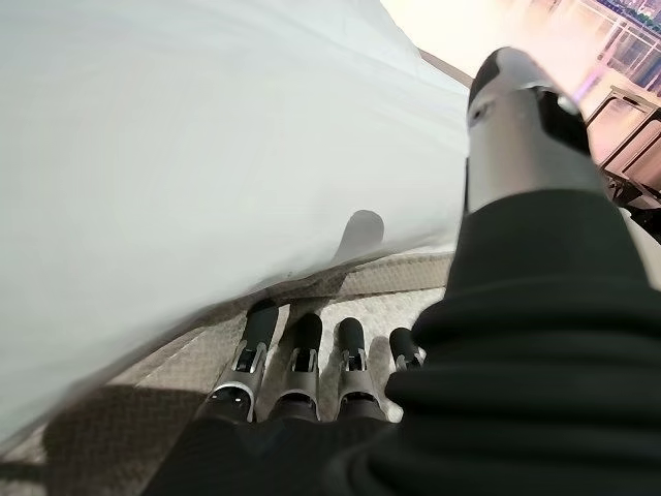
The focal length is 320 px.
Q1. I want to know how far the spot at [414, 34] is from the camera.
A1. 256cm

